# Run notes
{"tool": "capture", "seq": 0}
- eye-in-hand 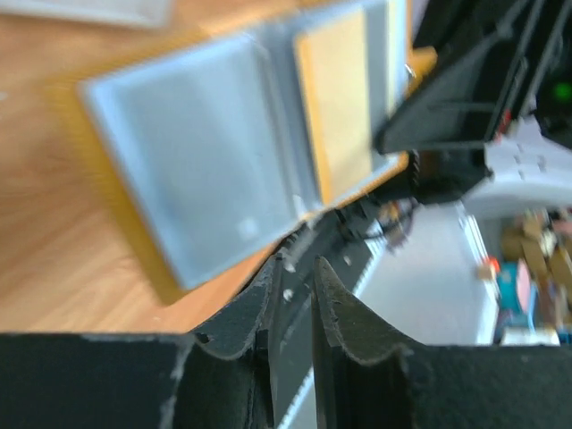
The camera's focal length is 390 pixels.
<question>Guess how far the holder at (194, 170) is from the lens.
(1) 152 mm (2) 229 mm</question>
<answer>(1) 152 mm</answer>
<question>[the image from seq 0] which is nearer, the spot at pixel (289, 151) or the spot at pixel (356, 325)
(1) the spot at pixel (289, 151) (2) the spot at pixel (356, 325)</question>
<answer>(2) the spot at pixel (356, 325)</answer>
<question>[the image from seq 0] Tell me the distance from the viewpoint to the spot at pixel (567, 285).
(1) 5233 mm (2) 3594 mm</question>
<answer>(2) 3594 mm</answer>
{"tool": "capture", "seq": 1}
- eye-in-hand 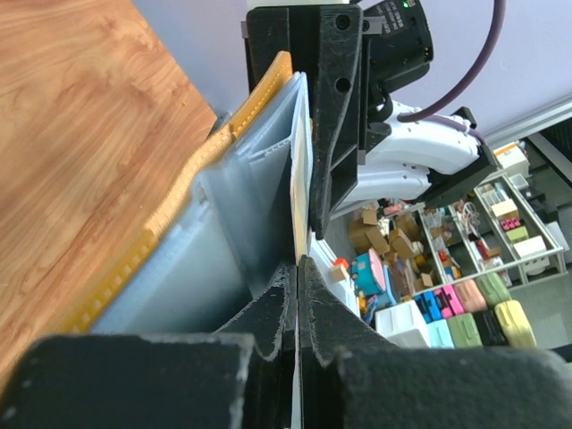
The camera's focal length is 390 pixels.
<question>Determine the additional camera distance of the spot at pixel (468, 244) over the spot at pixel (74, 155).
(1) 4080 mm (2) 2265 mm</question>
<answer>(1) 4080 mm</answer>
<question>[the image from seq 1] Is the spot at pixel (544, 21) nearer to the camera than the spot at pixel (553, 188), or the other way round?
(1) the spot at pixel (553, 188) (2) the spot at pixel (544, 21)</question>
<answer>(2) the spot at pixel (544, 21)</answer>
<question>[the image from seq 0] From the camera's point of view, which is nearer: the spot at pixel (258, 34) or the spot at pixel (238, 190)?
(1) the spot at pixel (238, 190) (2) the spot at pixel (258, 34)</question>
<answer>(2) the spot at pixel (258, 34)</answer>
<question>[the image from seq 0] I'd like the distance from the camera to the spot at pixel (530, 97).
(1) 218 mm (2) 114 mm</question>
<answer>(1) 218 mm</answer>
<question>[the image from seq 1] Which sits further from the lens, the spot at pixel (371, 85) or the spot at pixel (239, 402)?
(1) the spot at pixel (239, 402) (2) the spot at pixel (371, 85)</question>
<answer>(2) the spot at pixel (371, 85)</answer>
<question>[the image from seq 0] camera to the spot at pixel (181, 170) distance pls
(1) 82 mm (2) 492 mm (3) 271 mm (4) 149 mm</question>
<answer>(4) 149 mm</answer>
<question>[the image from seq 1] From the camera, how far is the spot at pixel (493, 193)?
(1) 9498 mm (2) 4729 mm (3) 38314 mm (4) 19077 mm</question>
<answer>(2) 4729 mm</answer>
